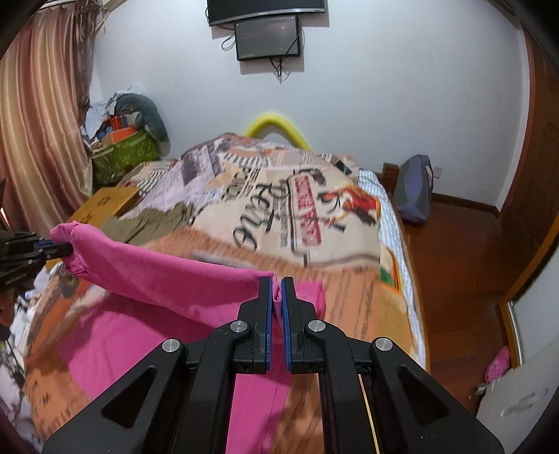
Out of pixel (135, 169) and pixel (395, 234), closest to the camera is pixel (395, 234).
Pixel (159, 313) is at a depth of 9.7 in.
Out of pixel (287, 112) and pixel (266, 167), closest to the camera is pixel (266, 167).
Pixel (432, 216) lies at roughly 49.3 in from the camera.
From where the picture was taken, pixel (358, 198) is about 19.2 in away.
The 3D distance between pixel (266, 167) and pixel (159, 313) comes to 20.5 in.
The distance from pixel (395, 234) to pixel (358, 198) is 6.2 in.
